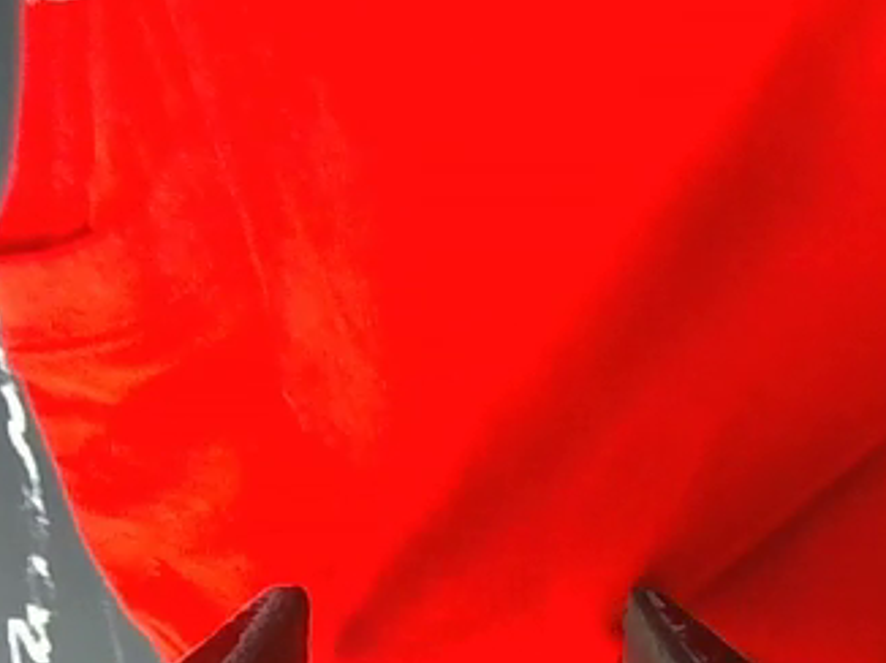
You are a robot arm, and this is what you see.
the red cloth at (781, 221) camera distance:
127 millimetres.
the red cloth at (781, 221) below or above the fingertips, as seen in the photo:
Above.
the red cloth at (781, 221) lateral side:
Right.
